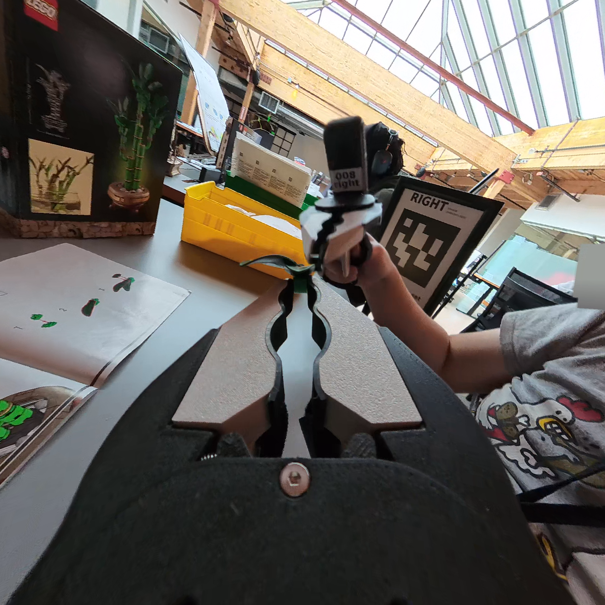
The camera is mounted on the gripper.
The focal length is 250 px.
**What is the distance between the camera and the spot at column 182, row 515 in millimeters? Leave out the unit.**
46

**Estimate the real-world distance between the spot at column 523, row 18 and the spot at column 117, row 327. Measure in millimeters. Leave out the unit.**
8015

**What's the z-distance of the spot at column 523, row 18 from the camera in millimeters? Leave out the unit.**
4637

